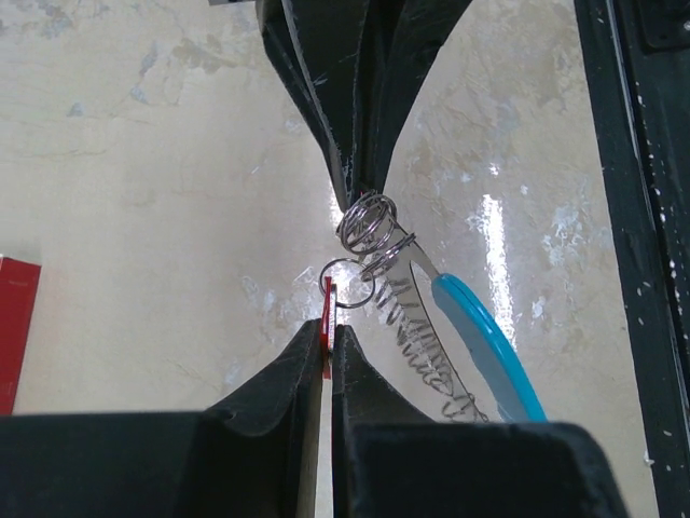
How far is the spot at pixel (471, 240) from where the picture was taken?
0.379 m, roughly.
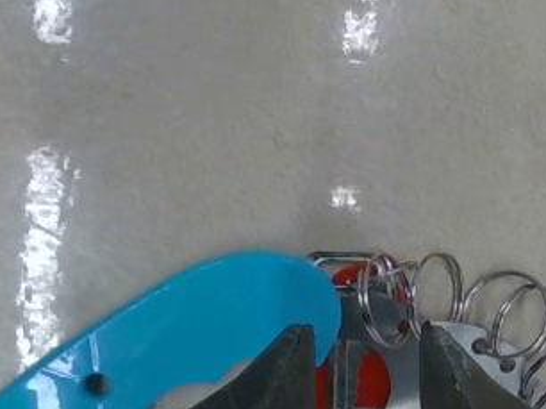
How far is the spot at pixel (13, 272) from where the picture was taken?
0.175 m, roughly.
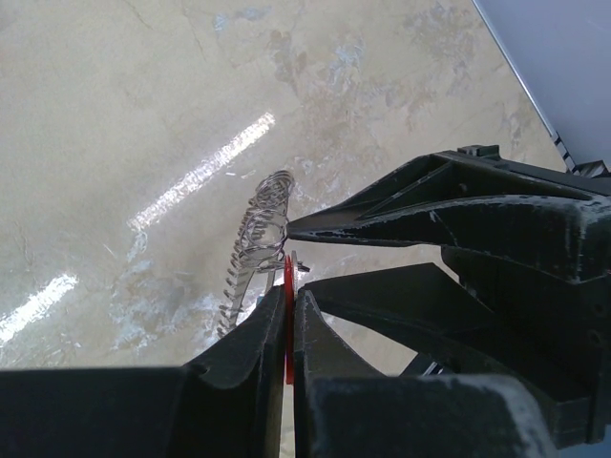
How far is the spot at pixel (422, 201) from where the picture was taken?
0.166 m, roughly.
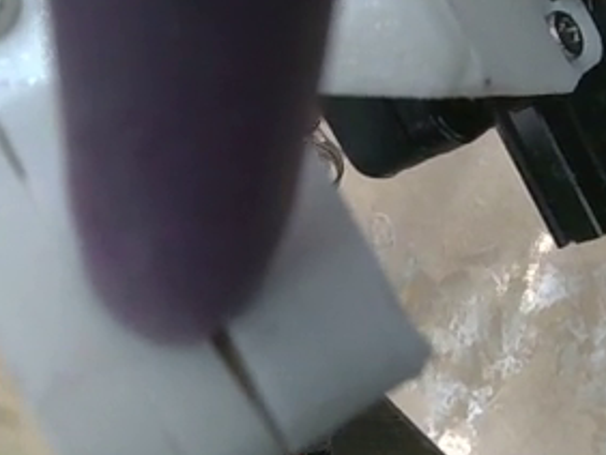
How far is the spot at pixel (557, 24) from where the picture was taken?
0.088 m, roughly.
